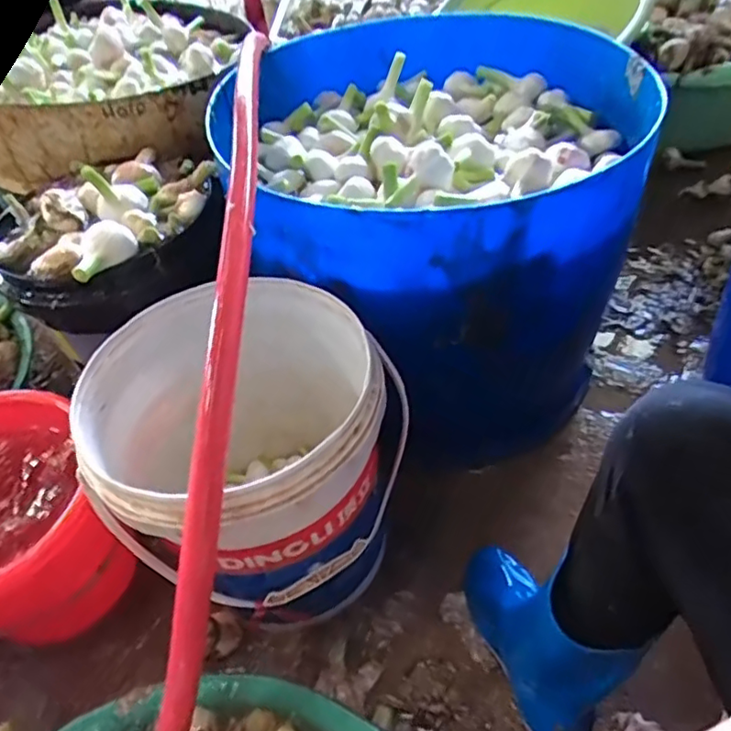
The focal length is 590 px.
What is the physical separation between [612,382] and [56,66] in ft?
3.603

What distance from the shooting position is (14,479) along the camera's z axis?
763 mm

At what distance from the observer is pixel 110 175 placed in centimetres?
86.1

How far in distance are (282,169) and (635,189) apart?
0.459 metres

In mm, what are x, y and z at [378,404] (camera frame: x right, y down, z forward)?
(13, 38, 578)

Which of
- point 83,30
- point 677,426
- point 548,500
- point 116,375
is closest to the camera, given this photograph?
point 677,426

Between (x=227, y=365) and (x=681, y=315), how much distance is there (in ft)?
3.037

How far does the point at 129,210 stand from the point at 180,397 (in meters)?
0.247

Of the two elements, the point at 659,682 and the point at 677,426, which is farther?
the point at 659,682

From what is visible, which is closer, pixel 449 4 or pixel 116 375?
pixel 116 375

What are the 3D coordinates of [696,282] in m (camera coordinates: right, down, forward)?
(0.657, -0.165, 1.161)

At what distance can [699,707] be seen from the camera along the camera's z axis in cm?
64.0

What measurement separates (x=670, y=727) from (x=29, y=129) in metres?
1.151

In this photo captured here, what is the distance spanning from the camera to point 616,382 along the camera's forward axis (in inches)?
39.87

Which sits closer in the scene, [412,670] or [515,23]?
[412,670]

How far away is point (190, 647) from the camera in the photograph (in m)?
0.496

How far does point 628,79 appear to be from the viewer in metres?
0.765

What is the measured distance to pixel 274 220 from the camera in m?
0.634

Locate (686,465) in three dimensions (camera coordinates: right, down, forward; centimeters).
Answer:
(21.2, 6.6, 38.2)

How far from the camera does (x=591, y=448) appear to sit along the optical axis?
904mm

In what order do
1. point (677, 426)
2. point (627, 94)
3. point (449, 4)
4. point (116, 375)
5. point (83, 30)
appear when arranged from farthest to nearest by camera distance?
point (449, 4) → point (83, 30) → point (627, 94) → point (116, 375) → point (677, 426)

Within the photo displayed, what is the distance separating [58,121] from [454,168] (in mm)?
585

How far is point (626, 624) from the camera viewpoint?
0.481 meters
